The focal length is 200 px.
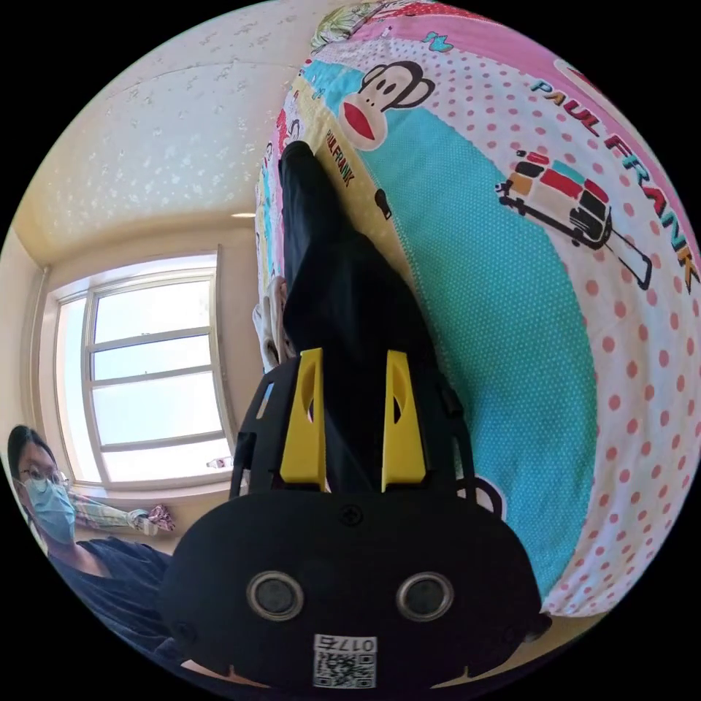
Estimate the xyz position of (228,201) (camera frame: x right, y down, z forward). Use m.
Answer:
(-0.973, -1.240, 1.148)

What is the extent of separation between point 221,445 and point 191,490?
48.3cm

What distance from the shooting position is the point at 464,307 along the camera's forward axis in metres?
0.14

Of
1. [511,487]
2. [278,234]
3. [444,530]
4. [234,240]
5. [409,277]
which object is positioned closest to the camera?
[444,530]

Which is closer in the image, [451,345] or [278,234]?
[451,345]

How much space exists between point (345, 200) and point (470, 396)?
0.30m

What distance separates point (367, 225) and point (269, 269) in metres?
0.69

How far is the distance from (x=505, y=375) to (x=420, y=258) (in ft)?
0.40

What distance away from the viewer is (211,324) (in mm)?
1442

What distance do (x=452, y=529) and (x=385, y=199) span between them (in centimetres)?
27.0

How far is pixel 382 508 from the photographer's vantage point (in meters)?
0.05

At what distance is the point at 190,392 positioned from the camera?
1.37 meters

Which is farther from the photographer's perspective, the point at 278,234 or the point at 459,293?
the point at 278,234

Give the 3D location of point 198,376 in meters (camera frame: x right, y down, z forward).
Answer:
(-1.283, 0.143, 1.417)

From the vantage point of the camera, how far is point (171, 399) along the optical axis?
1.28m

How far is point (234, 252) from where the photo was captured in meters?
1.40

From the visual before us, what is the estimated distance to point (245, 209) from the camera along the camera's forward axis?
1.30 m

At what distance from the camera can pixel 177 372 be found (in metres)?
1.32

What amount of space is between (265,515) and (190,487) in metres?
1.99

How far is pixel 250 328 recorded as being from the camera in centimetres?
142.6

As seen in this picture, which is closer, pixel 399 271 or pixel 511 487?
pixel 511 487

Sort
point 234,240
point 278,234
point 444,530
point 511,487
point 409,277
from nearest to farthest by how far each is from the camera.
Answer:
point 444,530 → point 511,487 → point 409,277 → point 278,234 → point 234,240

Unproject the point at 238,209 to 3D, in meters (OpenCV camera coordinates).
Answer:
(-0.946, -1.233, 1.274)
